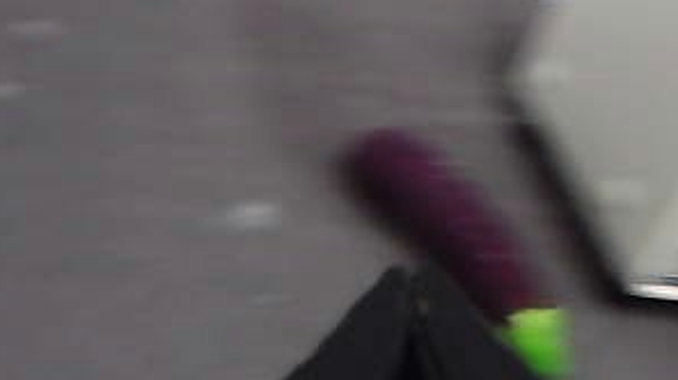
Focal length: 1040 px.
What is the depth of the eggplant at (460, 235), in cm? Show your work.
Actual span ~ 15.2 cm
Endpoints: (359, 137), (571, 343)
Apparent span = sqrt((571 - 359)**2 + (343 - 137)**2) = 296 px
Depth = focal length * actual span / apparent span = 1040 * 15.2 / 296 = 53.4 cm
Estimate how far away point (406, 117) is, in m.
0.646
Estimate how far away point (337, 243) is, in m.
0.516
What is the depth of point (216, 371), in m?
0.419
